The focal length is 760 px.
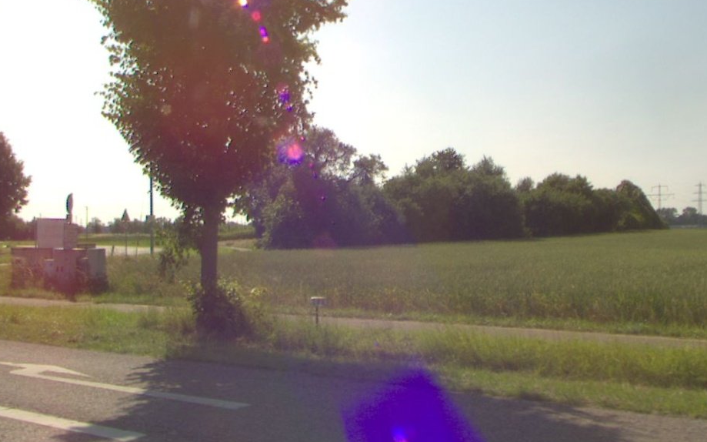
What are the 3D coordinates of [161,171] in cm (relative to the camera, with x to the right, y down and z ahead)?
(-329, -82, 1288)

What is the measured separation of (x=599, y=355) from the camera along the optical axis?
1009 cm

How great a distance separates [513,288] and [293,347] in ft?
20.2

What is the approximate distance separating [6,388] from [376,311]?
32.9ft

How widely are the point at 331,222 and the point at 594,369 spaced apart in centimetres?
4212

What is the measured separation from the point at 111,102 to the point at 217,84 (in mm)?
2430

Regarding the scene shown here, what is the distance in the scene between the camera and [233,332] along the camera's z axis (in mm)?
12577

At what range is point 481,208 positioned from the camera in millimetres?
64741

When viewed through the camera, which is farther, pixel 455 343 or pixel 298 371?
pixel 455 343

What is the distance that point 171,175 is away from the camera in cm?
1258

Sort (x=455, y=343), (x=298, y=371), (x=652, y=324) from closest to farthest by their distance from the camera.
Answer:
1. (x=298, y=371)
2. (x=455, y=343)
3. (x=652, y=324)

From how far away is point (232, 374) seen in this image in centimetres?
895

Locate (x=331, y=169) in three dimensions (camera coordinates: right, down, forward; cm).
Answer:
(-161, -342, 5265)

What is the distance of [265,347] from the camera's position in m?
11.8

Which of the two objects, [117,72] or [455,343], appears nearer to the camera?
[455,343]

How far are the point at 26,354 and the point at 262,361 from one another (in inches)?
137

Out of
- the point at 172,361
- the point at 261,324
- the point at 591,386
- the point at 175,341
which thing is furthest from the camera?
the point at 261,324

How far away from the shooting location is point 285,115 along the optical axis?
13712 mm

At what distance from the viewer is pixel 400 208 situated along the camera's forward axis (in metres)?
58.5

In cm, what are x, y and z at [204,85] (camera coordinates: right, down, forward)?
(-257, -223, 1297)

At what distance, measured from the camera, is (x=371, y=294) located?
59.1 ft

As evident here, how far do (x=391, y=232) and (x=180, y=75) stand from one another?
44426mm

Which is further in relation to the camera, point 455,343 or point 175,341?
point 175,341
